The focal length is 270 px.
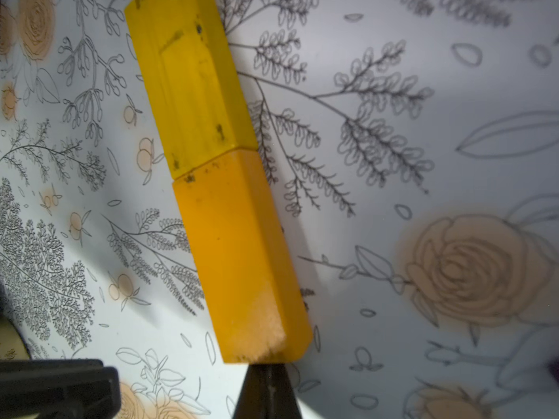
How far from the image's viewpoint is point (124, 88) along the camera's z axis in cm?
11.7

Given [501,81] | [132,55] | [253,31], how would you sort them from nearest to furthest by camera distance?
[501,81]
[253,31]
[132,55]

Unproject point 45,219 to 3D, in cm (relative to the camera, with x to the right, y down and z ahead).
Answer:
(-14.7, 0.6, 15.7)

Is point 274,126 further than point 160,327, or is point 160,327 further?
point 160,327

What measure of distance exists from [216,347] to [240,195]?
0.067 m

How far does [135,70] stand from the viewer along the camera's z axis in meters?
0.113

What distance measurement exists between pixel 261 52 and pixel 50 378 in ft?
0.368

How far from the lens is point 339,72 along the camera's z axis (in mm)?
79

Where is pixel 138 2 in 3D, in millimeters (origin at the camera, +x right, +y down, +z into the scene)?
(-47, -65, 87)

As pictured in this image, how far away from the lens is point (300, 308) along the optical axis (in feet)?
0.284

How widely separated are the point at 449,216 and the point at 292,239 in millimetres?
44

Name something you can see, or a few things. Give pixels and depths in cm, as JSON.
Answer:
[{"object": "amber block", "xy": [236, 254], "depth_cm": 8.2}, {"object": "yellow block", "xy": [192, 82], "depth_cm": 8.2}]

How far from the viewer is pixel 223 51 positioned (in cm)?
8.6

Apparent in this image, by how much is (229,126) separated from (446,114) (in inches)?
2.26

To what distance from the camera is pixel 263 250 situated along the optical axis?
7.9cm

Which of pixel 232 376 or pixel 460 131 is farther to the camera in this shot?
pixel 232 376

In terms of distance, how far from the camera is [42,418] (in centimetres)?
7.1

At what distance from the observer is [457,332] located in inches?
2.91
